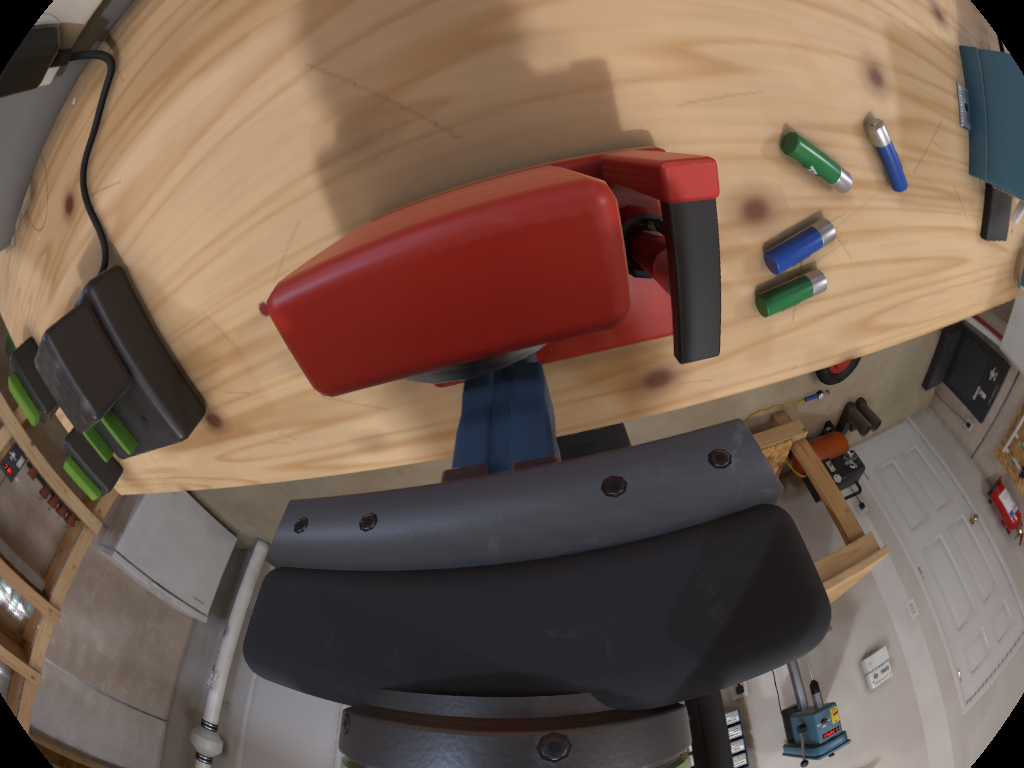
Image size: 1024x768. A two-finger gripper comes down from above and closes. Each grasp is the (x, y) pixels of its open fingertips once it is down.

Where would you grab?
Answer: [[805, 192], [820, 135]]

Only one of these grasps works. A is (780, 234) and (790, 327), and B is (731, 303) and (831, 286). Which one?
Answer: B

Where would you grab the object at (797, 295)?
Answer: [[742, 317], [827, 264]]

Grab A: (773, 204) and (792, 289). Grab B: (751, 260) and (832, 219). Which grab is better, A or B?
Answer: B

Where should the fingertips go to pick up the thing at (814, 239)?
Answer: [[736, 265], [843, 220]]

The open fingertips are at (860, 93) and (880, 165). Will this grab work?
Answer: No

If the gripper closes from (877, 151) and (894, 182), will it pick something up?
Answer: No

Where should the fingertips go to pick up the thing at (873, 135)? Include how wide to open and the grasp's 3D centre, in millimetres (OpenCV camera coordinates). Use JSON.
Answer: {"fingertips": [[864, 167], [896, 143]], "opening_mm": 45, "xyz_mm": [222, -137, 100]}

